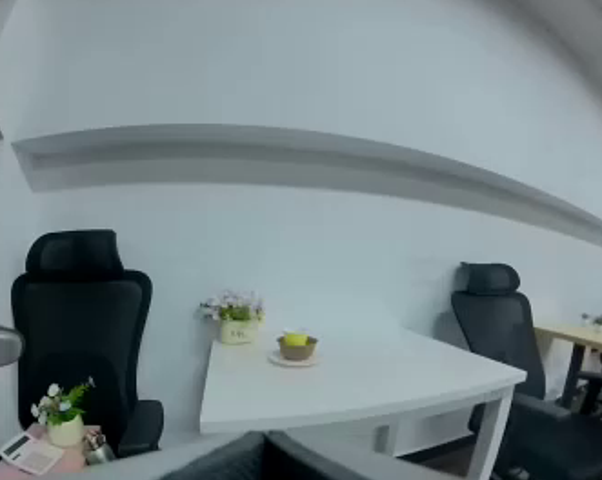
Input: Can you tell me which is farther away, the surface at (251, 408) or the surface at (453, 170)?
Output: surface at (453, 170)
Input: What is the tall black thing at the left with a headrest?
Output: It is a black office chair.
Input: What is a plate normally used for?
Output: A plate is normally used for holding or serving food.
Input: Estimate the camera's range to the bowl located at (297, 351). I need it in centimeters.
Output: 67.3
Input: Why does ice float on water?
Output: Ice floats because it is less dense than liquid water.
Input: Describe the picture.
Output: A white table by a pale wall holds a pot of flowers and a brown bowl with something yellow in it on a plate, with black office chairs on either side and another small flower pot at the lower left.
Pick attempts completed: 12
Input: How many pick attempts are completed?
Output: 12 attempts.
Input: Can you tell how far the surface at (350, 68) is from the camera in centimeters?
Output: 104.4
